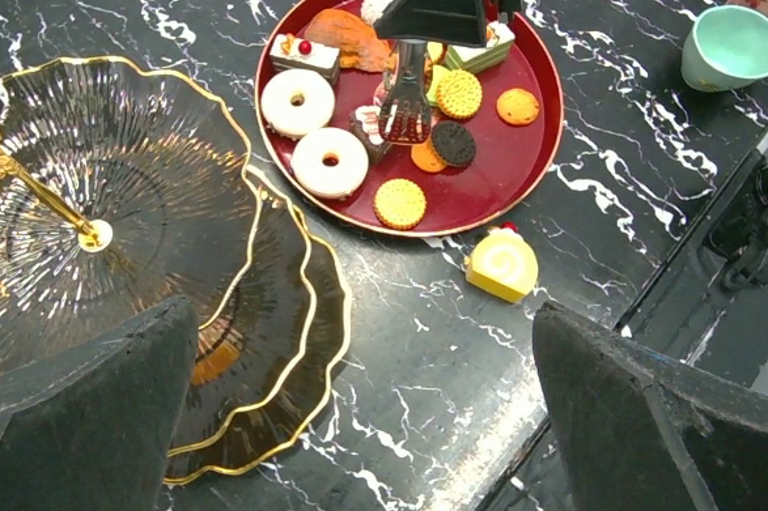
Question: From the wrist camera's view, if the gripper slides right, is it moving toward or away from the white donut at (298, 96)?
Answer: away from

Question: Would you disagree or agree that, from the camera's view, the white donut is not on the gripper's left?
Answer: disagree

